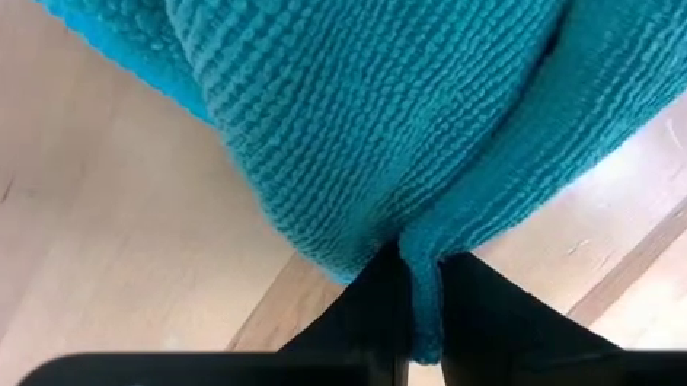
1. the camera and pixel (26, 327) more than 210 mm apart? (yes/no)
no
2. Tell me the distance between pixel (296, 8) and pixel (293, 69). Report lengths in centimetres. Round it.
1 cm
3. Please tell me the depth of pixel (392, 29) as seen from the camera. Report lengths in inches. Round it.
3 in
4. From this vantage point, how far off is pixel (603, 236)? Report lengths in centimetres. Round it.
14 cm
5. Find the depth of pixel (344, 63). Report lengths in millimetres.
71 mm
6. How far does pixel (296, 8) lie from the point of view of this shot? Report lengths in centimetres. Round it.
6 cm
